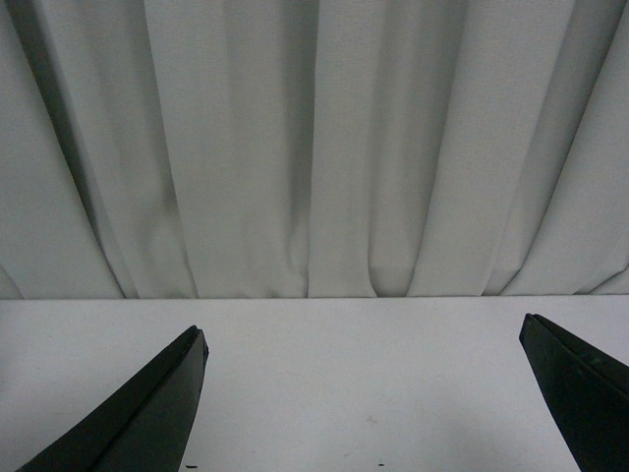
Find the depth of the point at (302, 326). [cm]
~46.6 cm
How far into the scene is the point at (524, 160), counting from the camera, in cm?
~36.0 cm
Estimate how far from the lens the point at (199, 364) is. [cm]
~9.2 cm
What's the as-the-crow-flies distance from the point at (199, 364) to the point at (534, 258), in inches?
~17.8 in
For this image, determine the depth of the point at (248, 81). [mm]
~334 mm
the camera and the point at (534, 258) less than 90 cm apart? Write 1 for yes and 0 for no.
1
